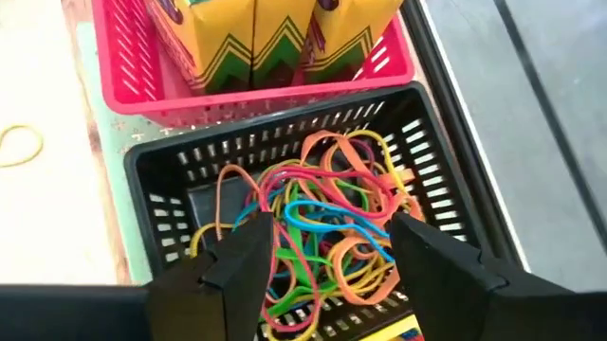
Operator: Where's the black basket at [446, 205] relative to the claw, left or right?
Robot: right
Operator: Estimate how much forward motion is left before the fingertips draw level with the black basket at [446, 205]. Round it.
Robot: About 6 cm.
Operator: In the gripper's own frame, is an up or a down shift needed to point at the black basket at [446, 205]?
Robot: Down.
